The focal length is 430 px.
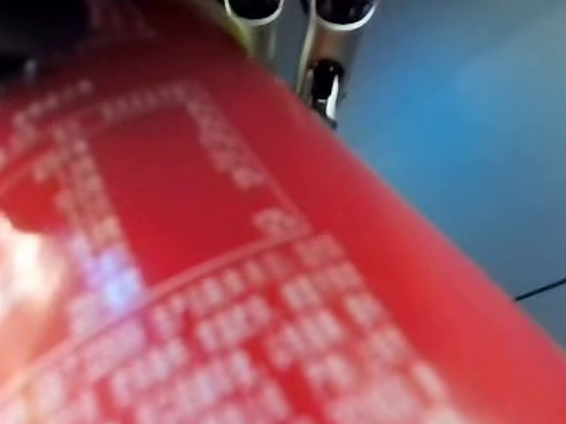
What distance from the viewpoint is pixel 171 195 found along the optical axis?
0.179ft

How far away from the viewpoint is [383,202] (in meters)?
0.064

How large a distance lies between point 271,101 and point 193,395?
0.147ft

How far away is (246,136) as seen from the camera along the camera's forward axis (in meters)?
0.063

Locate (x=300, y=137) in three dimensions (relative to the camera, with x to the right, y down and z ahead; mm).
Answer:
(2, -11, 67)

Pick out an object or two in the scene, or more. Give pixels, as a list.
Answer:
- red can [229, 294]

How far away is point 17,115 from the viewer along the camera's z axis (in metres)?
0.059

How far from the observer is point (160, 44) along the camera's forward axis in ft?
0.225

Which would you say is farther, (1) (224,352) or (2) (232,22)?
(2) (232,22)

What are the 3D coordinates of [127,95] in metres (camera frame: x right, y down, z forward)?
(-0.023, -0.018, 0.062)

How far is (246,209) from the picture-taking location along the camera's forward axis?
0.055m

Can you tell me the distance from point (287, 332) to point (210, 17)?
0.061m

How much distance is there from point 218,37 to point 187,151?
0.029m

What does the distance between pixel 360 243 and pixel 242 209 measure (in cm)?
1.5

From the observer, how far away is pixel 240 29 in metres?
0.096

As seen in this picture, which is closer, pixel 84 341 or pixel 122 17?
pixel 84 341

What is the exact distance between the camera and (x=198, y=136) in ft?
0.198
